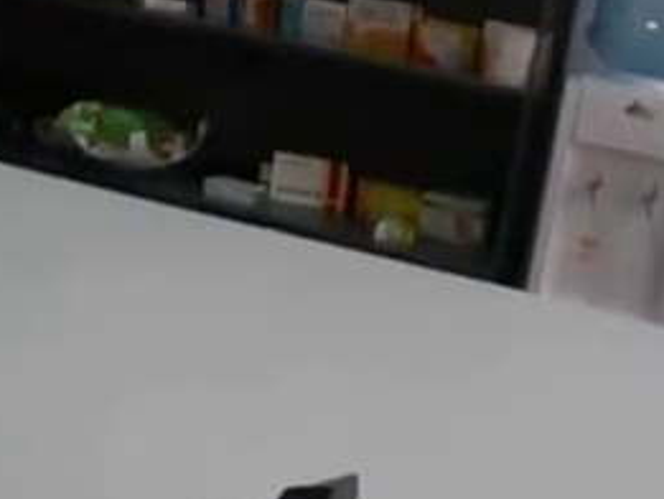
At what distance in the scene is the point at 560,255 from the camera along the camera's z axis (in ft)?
5.248

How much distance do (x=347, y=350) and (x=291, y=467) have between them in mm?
137

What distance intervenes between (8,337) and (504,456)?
0.292 m

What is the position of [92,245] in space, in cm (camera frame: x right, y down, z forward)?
(-17.5, -0.2, 67.0)

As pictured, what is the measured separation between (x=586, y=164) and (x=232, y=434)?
4.033 ft

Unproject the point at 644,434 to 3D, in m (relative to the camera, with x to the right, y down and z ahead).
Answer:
(0.184, 0.108, 0.462)

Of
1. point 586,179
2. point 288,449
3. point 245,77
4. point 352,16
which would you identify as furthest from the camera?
point 245,77

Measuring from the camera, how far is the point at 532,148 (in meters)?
1.908

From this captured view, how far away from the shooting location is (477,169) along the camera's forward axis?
1.960m

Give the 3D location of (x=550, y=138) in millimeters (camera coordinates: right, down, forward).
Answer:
(506, -255, 1878)

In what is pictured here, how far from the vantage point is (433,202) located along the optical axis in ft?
6.311

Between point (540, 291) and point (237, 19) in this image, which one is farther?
point (237, 19)

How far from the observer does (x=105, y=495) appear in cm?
37.7

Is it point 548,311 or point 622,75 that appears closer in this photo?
point 548,311

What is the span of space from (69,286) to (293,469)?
0.254 meters

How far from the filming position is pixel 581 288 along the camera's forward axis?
1.608m

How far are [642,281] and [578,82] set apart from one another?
1.325ft

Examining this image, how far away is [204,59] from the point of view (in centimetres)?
215.7

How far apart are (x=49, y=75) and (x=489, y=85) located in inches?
49.13

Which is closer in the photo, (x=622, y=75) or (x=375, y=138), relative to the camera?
(x=622, y=75)

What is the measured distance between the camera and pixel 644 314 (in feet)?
5.176

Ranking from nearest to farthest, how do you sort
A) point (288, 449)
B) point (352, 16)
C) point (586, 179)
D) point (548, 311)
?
point (288, 449) < point (548, 311) < point (586, 179) < point (352, 16)

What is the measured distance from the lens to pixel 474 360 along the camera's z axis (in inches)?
21.20
